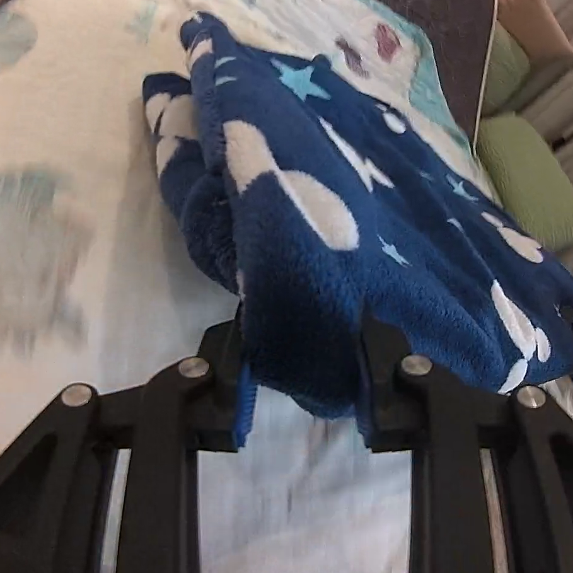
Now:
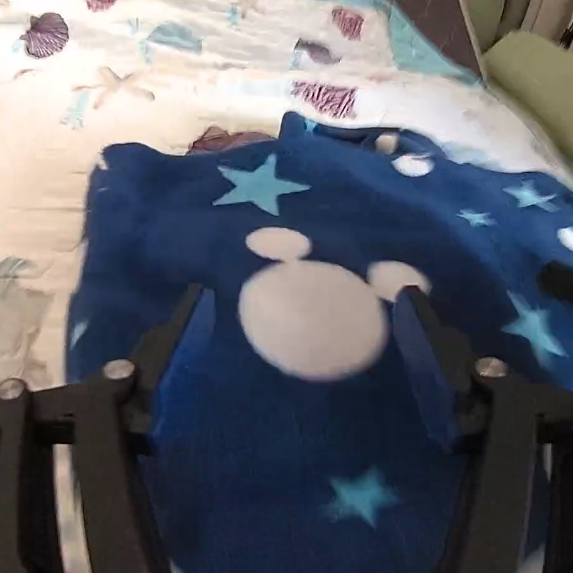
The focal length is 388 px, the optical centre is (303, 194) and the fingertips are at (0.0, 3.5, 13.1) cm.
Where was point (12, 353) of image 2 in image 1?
[38, 293]
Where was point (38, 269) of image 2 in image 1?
[79, 194]
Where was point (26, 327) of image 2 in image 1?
[59, 265]
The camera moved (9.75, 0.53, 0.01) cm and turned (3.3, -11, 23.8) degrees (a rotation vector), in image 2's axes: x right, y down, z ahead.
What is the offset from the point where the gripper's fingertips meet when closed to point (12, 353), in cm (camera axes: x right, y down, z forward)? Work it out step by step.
Same point in image 1: (38, 293)
Lens distortion: too large to triangulate
Depth by eye ≈ 15.8 cm
Right of the camera ≈ -16.1 cm
Down from the camera ≈ 8.8 cm
Offset = (right, down, depth) − fingertips = (-16.1, 8.8, 15.8) − (0.0, 3.5, 13.1) = (-16.1, 5.3, 2.7) cm
Would the fingertips close on that exact spot? no
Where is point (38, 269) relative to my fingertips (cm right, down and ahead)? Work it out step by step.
Same point in image 1: (79, 194)
Lens distortion: too large to triangulate
Depth by eye ≈ 20.4 cm
Right of the camera ≈ -17.0 cm
Down from the camera ≈ 4.8 cm
Offset = (right, down, depth) − fingertips = (-17.0, 4.8, 20.4) − (0.0, 3.5, 13.1) = (-17.0, 1.3, 7.3) cm
Would the fingertips close on that exact spot? no
